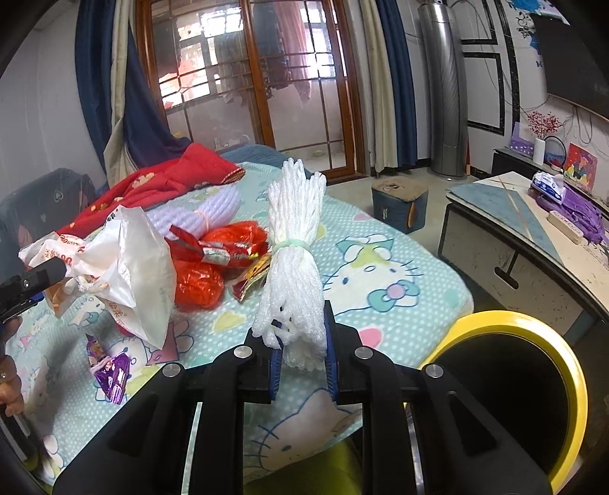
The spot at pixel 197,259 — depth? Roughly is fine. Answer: 19 centimetres
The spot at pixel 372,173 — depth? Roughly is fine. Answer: 205 centimetres
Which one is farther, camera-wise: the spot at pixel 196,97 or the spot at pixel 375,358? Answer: the spot at pixel 196,97
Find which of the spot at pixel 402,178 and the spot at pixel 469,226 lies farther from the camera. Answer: the spot at pixel 402,178
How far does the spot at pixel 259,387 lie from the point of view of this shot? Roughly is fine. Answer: 6 centimetres
